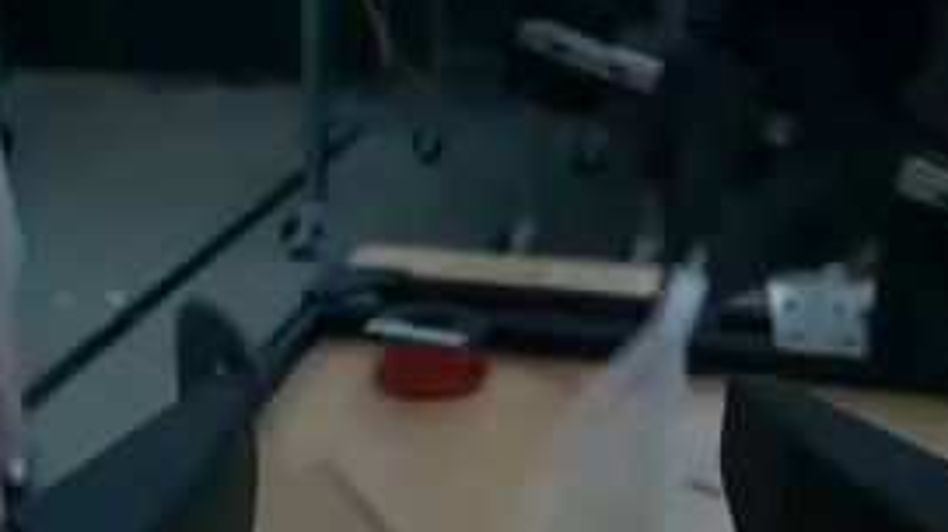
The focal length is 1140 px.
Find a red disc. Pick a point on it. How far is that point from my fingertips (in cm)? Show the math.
Where the fingertips would meet: pixel (496, 428), depth ≈ 11.0 cm
Red disc: pixel (421, 372), depth ≈ 64.4 cm
Ahead = object depth - fingertip depth = 64.4 - 11.0 = 53.4 cm
Right of the fingertips ≈ 0.7 cm
Down from the fingertips ≈ 6.2 cm
Total distance = √(ahead² + right² + down²) = √(53.4² + 0.7² + 6.2²) = 53.8 cm
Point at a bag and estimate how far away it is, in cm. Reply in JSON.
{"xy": [631, 414], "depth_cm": 28.0}
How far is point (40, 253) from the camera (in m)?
3.022
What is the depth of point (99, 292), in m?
2.738
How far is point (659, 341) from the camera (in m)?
0.283
